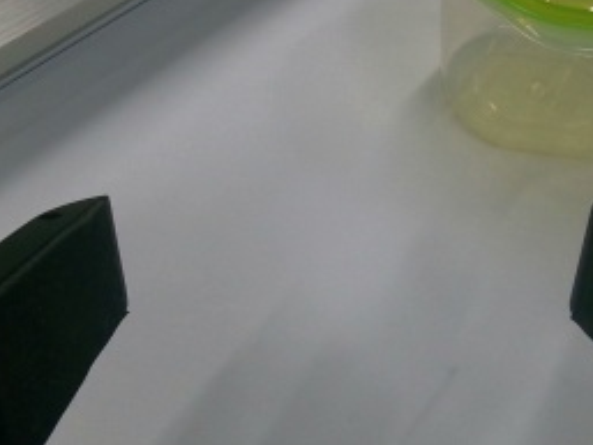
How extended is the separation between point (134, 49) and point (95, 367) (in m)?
0.135

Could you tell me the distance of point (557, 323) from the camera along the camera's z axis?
0.462 feet

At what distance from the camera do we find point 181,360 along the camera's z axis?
13.8 centimetres

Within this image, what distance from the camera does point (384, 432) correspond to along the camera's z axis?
126mm

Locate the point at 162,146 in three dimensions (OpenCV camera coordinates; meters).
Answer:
(-0.048, -0.027, 0.182)

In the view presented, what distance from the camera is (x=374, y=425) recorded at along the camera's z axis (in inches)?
4.99

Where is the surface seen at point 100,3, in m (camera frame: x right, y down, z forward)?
(-0.081, -0.091, 0.211)

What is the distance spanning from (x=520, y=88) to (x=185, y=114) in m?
0.130

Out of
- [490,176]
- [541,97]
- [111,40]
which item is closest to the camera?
[490,176]

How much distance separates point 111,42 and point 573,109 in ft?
0.619

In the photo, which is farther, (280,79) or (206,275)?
(280,79)

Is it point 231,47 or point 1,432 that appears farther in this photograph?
point 231,47

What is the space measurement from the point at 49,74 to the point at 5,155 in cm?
4.2

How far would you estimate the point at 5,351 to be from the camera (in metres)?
0.070

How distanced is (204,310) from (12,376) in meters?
0.077

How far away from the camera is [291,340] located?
141 mm

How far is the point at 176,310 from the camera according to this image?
0.481ft

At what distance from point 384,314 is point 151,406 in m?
0.068

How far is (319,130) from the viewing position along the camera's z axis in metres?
0.185

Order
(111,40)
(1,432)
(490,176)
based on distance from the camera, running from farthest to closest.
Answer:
(111,40) → (490,176) → (1,432)

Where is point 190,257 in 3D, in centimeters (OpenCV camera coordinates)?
(-3.3, 1.1, 15.7)

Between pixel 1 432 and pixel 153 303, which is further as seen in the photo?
pixel 153 303

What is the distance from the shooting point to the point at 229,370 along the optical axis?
13.6 cm
